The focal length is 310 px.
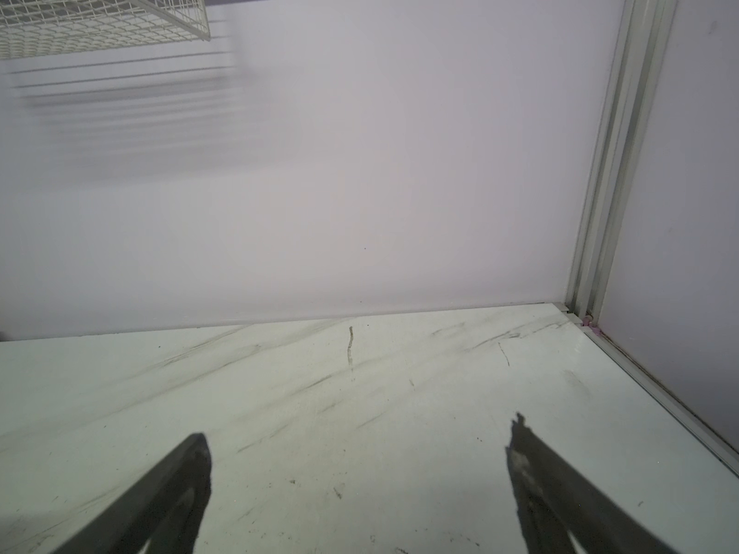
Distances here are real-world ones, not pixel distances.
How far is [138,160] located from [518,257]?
1.730 feet

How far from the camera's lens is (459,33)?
34.9 centimetres

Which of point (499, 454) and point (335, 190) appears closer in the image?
point (499, 454)

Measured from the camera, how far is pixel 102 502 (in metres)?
0.231

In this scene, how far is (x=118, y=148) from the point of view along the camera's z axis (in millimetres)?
375

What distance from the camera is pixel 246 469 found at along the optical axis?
0.252m

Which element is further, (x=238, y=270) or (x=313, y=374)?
(x=238, y=270)

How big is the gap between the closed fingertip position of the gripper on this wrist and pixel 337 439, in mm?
198

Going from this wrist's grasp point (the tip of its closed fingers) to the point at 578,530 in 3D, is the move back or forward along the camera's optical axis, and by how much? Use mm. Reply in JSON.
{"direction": "back", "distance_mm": 26}

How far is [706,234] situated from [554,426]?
8.31 inches

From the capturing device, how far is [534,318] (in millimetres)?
415

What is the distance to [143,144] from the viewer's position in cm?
37.5

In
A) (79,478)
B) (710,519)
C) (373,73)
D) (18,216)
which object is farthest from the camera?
(18,216)

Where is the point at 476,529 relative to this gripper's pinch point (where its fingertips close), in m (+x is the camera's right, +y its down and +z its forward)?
(0.075, 0.107, 0.116)

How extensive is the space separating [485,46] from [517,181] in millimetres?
153

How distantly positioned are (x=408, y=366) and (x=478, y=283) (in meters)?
0.186

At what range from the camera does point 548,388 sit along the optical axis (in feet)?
1.034

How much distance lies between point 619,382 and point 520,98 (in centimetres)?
30.9

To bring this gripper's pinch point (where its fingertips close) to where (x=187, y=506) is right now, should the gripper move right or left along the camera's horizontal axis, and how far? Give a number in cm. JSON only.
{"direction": "left", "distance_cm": 4.5}

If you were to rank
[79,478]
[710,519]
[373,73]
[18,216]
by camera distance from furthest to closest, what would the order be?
[18,216] → [373,73] → [79,478] → [710,519]

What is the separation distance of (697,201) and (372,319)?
34.6cm

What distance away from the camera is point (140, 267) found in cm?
43.2

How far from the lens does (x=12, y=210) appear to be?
39.5 cm

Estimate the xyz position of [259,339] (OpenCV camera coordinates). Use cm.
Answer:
(-14.5, 7.6, 40.3)

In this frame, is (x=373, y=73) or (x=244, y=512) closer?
(x=244, y=512)

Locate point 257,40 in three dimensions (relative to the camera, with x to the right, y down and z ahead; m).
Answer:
(-0.128, -0.249, 0.340)

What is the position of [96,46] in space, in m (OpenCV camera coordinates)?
(-0.303, -0.238, 0.324)
